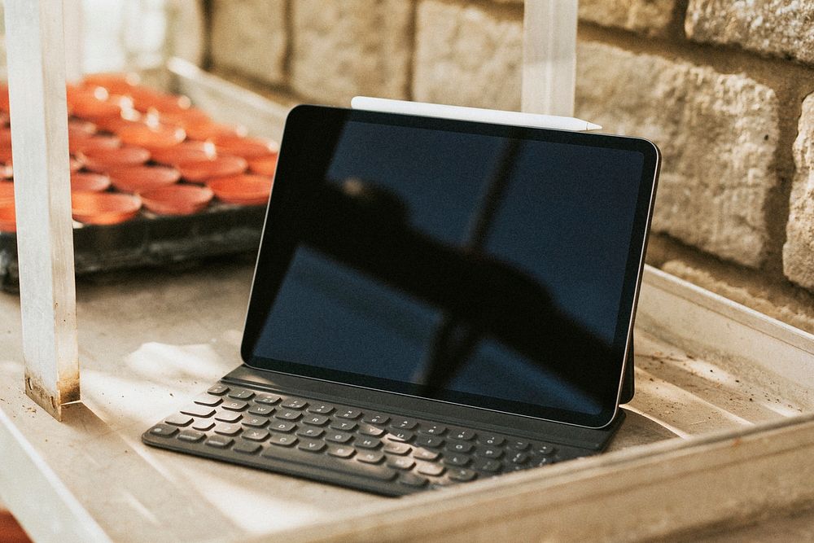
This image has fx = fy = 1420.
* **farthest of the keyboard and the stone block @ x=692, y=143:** The stone block.
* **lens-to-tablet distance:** 898 mm.
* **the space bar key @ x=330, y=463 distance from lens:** 813 mm.
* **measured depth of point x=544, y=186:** 888 mm.
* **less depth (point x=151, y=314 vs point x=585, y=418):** Point x=585, y=418.
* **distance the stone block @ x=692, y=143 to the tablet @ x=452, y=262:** 246 mm.
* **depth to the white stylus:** 913 mm.
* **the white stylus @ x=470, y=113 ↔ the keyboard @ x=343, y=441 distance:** 231 mm.
